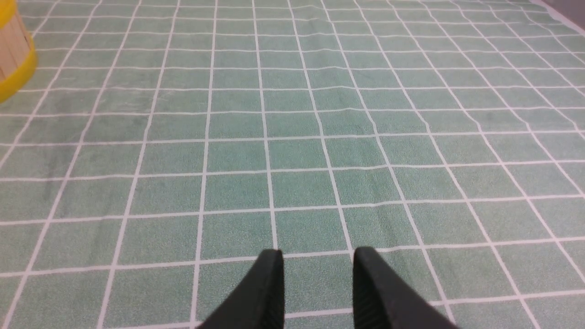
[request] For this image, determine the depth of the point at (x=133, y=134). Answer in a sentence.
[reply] The camera sees the point at (x=133, y=134) at a depth of 13.4 in.
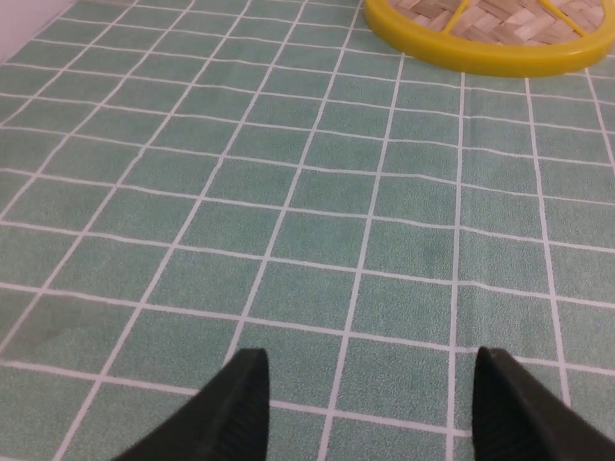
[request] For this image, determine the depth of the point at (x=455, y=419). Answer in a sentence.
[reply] The camera sees the point at (x=455, y=419) at a depth of 9.0 in.
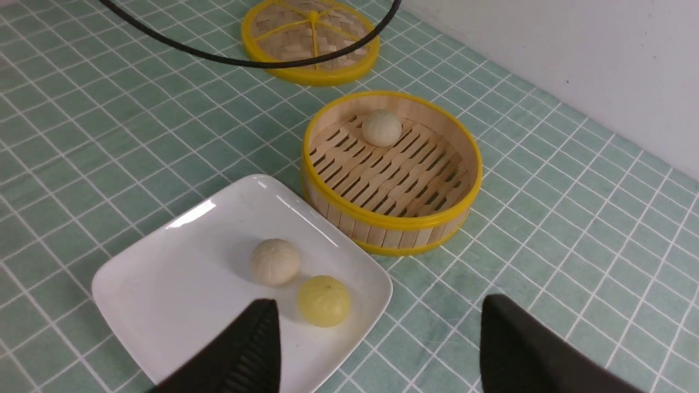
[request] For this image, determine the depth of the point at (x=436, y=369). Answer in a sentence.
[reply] The camera sees the point at (x=436, y=369) at a depth of 20.0 in.
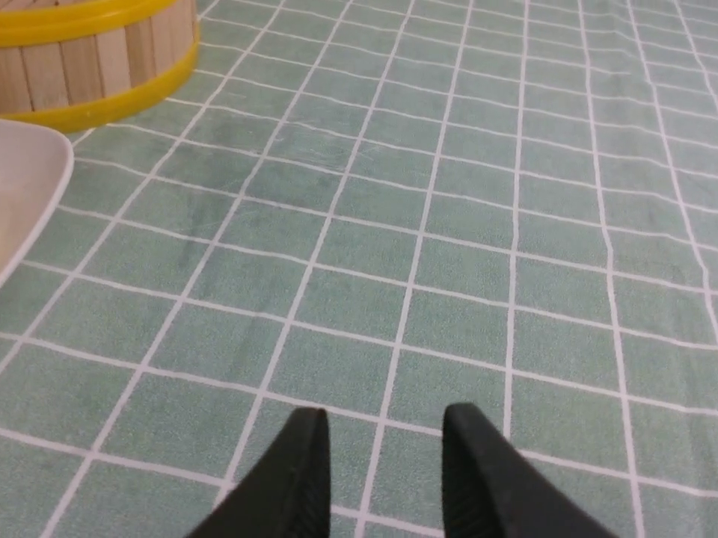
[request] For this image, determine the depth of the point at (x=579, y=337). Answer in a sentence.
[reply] The camera sees the point at (x=579, y=337) at a depth of 12.0 in.
